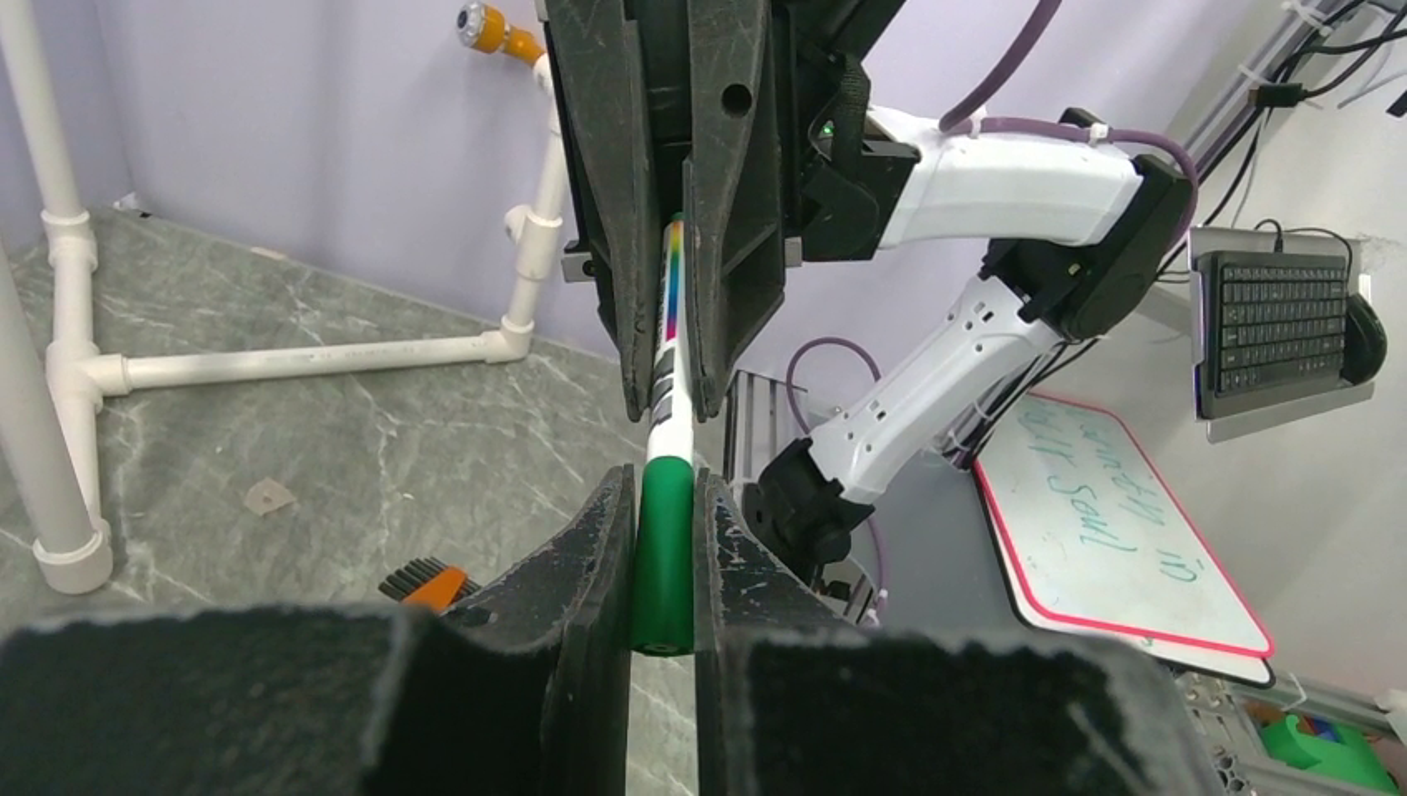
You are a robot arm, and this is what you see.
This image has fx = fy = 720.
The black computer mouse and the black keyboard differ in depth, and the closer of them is the black keyboard.
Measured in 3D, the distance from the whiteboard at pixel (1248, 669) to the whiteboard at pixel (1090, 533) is 19.9 centimetres.
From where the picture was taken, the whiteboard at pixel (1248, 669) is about 75.5 centimetres away.
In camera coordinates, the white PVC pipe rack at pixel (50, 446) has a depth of 38.9 centimetres.
